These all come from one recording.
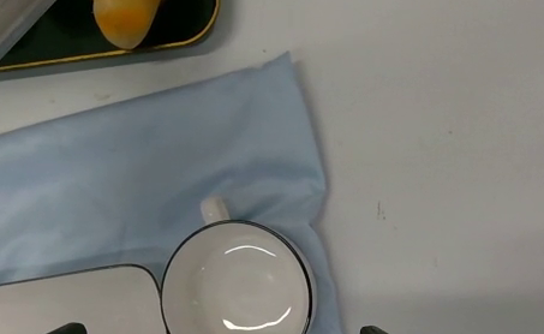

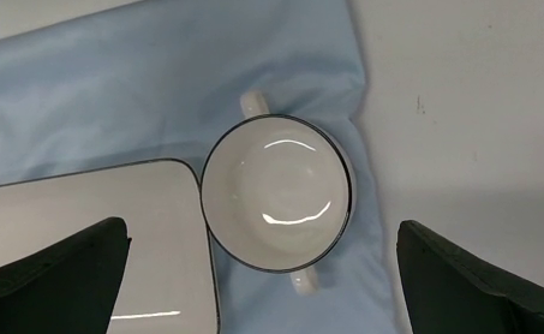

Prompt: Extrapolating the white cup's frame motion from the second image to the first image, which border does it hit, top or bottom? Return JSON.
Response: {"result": "bottom"}

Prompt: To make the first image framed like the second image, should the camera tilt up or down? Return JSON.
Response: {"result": "down"}

